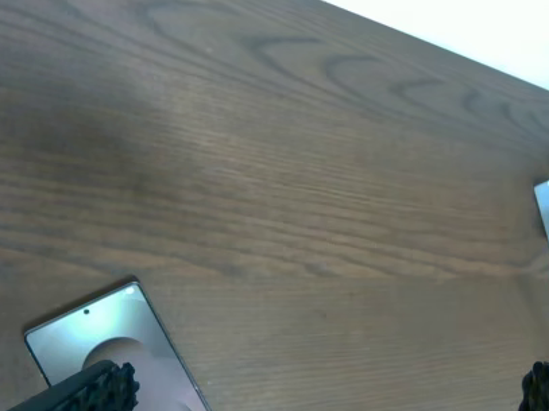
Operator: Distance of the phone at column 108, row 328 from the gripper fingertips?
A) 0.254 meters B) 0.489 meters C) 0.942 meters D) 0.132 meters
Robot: A
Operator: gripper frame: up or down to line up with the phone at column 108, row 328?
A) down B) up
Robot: A
